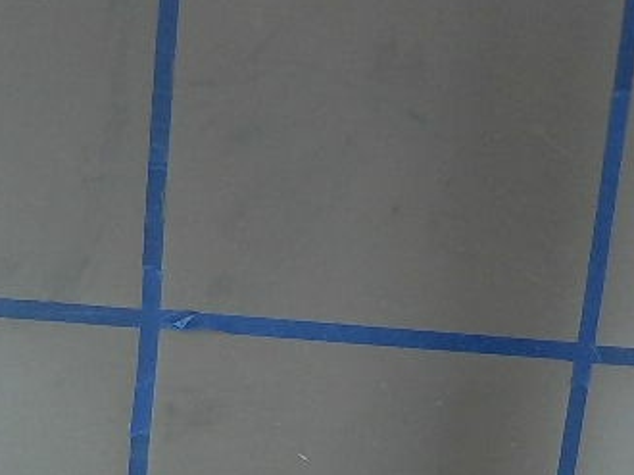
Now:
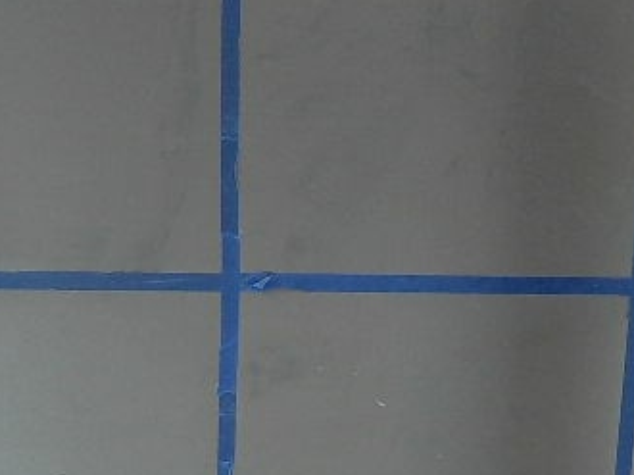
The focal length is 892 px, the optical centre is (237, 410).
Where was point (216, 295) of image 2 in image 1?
[134, 331]
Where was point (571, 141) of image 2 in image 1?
[522, 195]
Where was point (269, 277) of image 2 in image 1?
[192, 316]
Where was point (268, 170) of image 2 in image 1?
[196, 204]
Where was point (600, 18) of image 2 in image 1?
[561, 66]
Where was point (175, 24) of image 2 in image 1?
[106, 43]
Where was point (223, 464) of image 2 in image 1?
out of view
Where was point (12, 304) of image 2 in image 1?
out of view
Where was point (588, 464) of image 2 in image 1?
out of view
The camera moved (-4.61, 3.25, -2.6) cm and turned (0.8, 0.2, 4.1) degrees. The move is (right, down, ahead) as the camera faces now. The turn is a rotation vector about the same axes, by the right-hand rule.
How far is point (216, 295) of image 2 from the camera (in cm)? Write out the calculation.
In image 1: (134, 331)
Lens distortion: small
Corrected for the turn = (134, 331) rotated by (-0.8, -0.2, -4.1) degrees = (126, 351)
Shift in x = 126 − 216 = -90 px
Pixels from centre = 126 − 237 = -111 px
Depth = (focal length × move right − pixels from centre × move ahead) / shift = (892 × (-4.61) − (-111) × (-2.6)) / (-90) = (-4112.12 − 288.6) / (-90) = -4400.72 / (-90) = 48.9 cm
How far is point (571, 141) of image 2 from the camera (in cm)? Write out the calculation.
In image 1: (522, 195)
Lens distortion: small
Corrected for the turn = (522, 195) rotated by (-0.8, -0.2, -4.1) degrees = (502, 189)
Shift in x = 502 − 571 = -69 px
Pixels from centre = 502 − 237 = 265 px
Depth = (focal length × move right − pixels from centre × move ahead) / shift = (892 × (-4.61) − 265 × (-2.6)) / (-69) = (-4112.12 − (-689)) / (-69) = -3423.12 / (-69) = 49.6 cm
